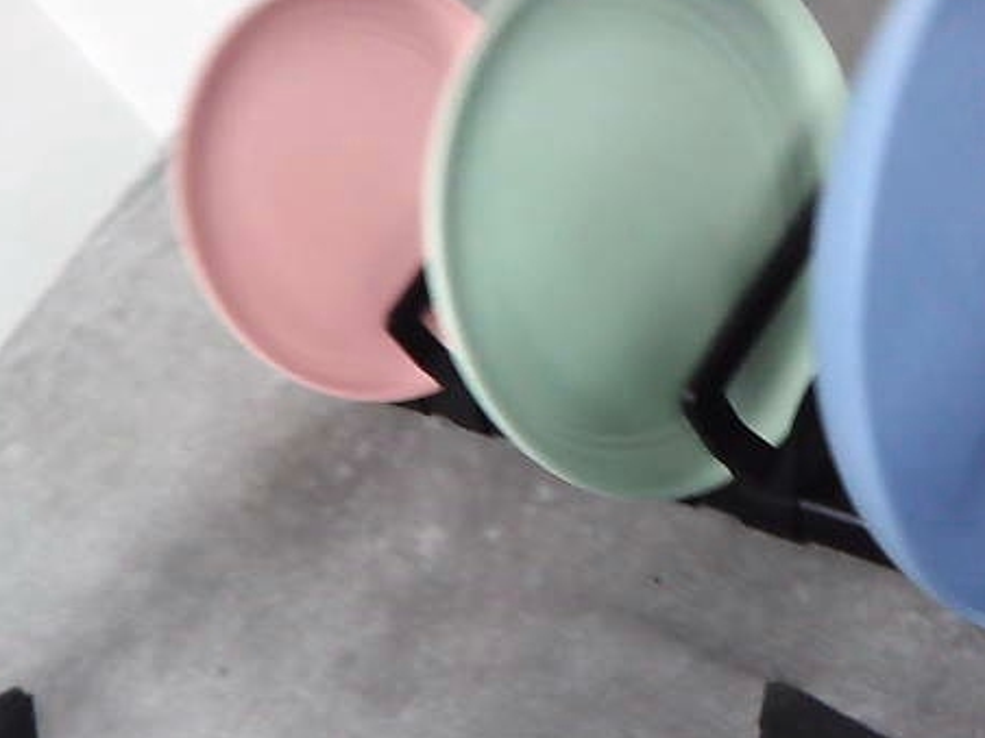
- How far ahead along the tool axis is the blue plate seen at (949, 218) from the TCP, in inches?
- Roughly 5.9 inches
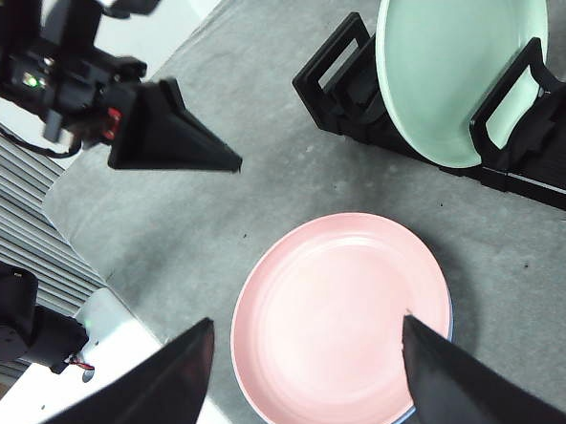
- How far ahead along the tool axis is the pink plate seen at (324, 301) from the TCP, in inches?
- Roughly 10.0 inches
